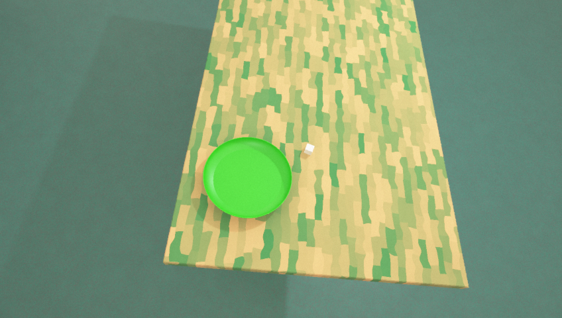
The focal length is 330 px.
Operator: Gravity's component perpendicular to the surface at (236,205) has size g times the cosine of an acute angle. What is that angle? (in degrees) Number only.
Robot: 0
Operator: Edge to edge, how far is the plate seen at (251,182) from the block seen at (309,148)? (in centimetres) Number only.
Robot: 6.2
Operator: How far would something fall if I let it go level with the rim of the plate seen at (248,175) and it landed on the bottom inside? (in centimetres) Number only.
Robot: 2.3
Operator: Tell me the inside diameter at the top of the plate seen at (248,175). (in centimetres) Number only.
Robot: 20.8
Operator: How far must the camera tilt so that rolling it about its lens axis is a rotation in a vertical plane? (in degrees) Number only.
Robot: 61
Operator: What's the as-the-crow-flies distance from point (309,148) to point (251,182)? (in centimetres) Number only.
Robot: 17.5
